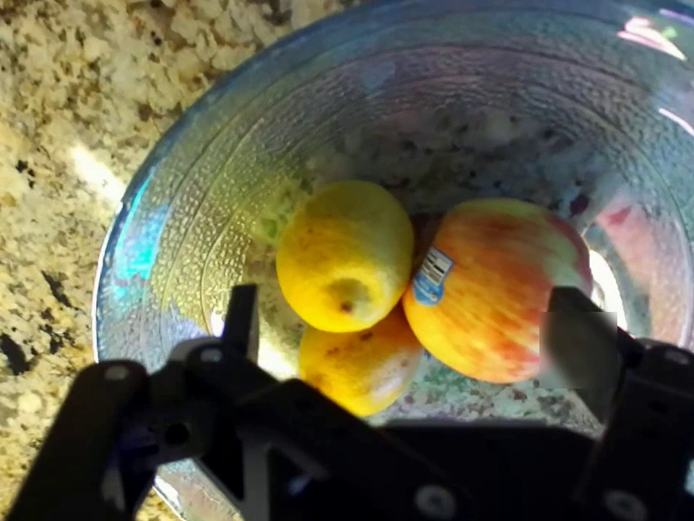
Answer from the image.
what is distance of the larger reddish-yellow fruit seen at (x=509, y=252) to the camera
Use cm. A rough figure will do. 21
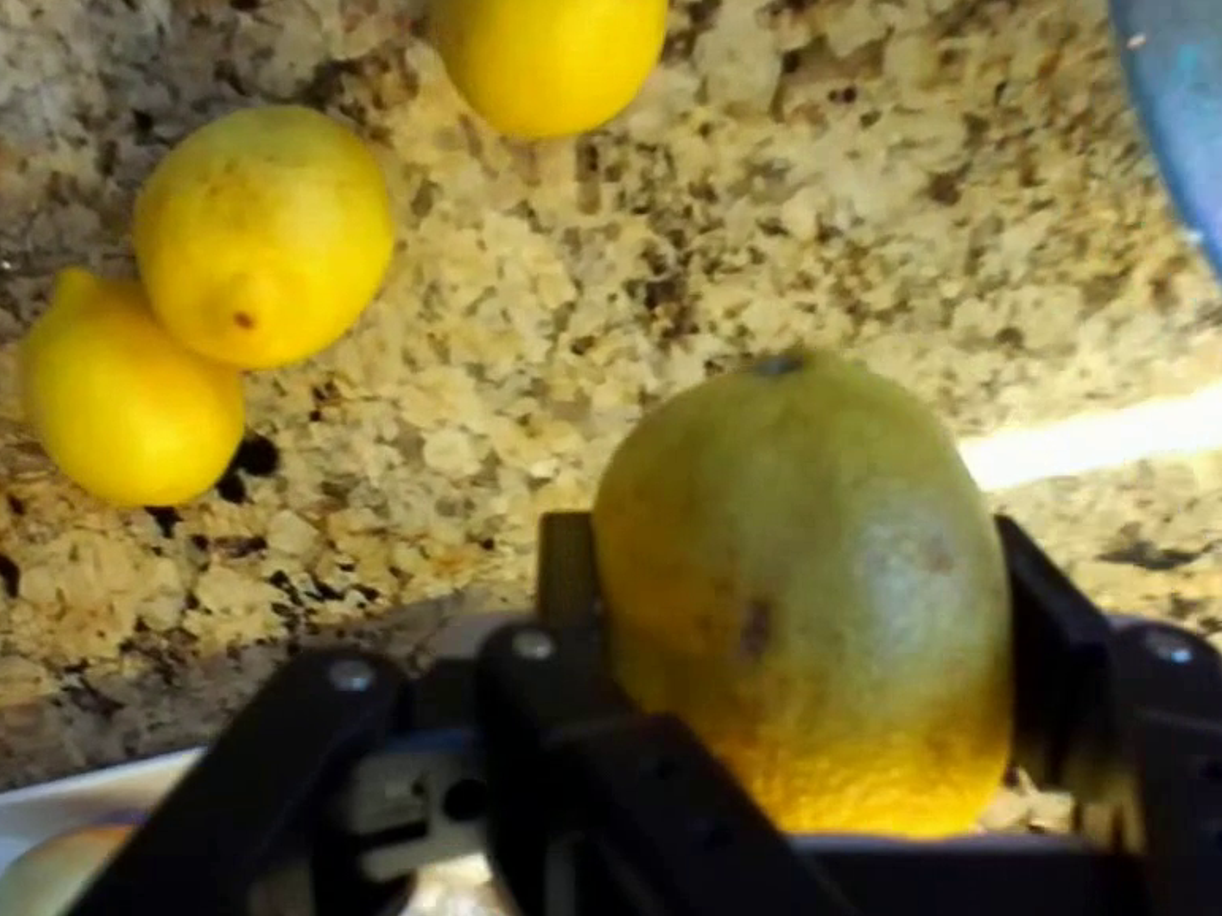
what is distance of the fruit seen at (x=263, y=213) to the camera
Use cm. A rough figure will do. 27
